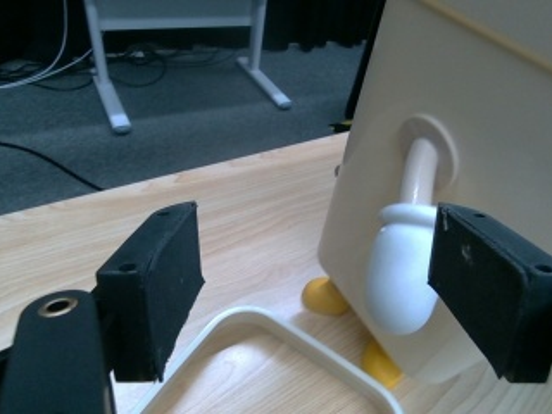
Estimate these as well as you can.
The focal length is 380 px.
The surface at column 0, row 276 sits 0.329 meters from the camera.
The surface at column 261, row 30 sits 1.858 meters from the camera.
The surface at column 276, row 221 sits 0.427 meters from the camera.
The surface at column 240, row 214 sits 0.426 meters from the camera.
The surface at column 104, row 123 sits 1.500 meters from the camera.
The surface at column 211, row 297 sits 0.348 meters from the camera.
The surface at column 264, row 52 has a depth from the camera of 2.216 meters.
